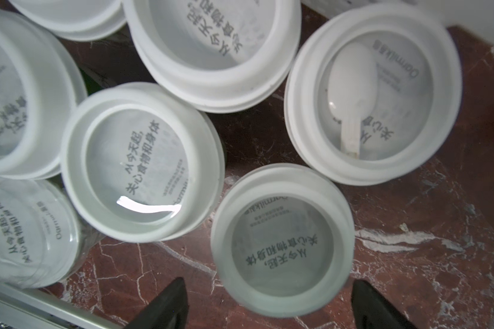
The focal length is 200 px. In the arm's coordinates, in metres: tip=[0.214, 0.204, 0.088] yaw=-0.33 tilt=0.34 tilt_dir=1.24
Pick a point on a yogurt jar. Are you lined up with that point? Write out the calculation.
Yogurt jar: at (283, 228)
Spot straight below the gripper: (269, 284)
Gap right in the image ≈ 0.007 m
Gap up in the image ≈ 0.025 m
Image right, in the arm's axes = (cos(yaw), sin(yaw)) = (cos(-0.33), sin(-0.33)) = (0.946, -0.324)
Image up, in the arm's axes = (-sin(yaw), cos(yaw)) = (0.324, 0.946)
Move = gap right × image right + gap up × image up = 0.007 × (0.946, -0.324) + 0.025 × (0.324, 0.946) = (0.015, 0.021) m
Target = tip + move = (0.214, 0.204) + (0.015, 0.021) = (0.229, 0.225) m
Length of the move = √(0.015² + 0.021²) = 0.026 m
Lined up (within 0.02 m)? 0.026 ≥ 0.02, so no
